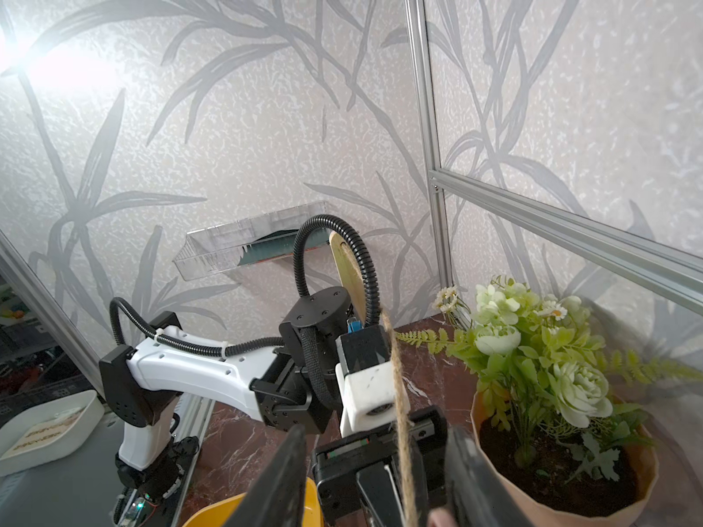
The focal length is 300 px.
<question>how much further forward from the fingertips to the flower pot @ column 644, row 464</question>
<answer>0.151 m</answer>
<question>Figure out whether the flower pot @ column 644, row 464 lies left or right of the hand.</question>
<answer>right</answer>
